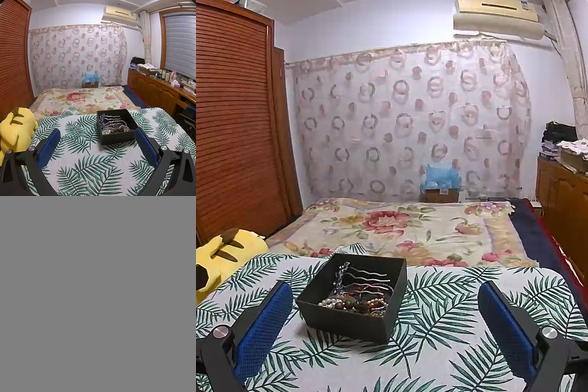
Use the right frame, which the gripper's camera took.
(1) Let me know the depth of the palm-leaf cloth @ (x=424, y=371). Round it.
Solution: around 21 centimeters
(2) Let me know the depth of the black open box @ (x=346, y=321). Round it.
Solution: around 25 centimeters
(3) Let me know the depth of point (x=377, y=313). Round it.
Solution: around 29 centimeters
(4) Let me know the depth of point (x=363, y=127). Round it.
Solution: around 213 centimeters
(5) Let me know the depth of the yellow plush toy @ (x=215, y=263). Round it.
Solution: around 56 centimeters
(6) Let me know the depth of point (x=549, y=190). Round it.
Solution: around 167 centimeters
